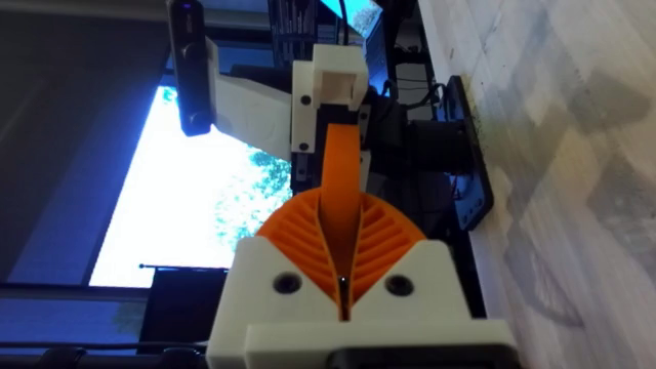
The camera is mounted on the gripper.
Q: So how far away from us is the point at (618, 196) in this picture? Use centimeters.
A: about 22.8 cm
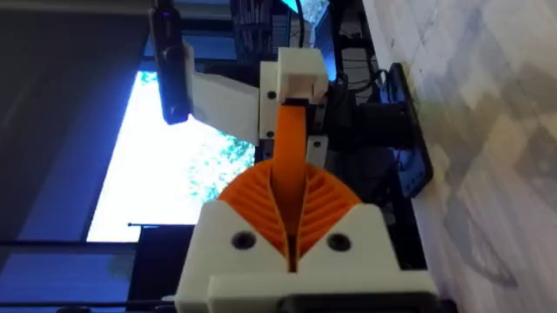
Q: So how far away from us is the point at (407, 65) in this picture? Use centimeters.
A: about 45.8 cm
